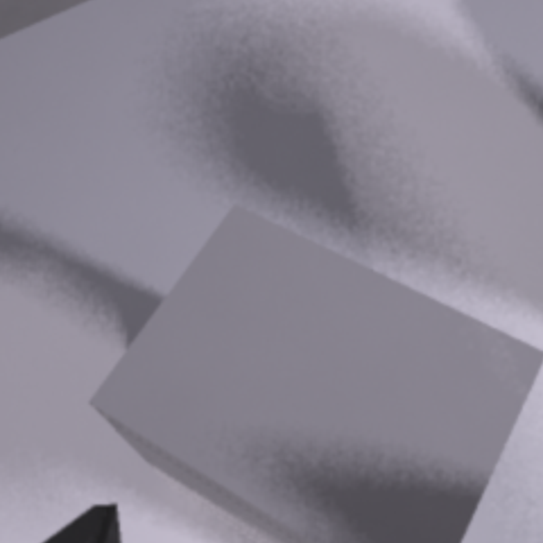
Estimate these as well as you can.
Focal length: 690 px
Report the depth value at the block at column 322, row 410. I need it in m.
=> 0.126
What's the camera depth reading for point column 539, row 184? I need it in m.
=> 0.241
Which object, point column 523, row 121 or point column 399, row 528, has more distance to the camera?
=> point column 523, row 121
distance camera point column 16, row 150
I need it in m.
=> 0.265
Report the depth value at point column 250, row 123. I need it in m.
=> 0.263
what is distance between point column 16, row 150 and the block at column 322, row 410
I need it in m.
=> 0.188
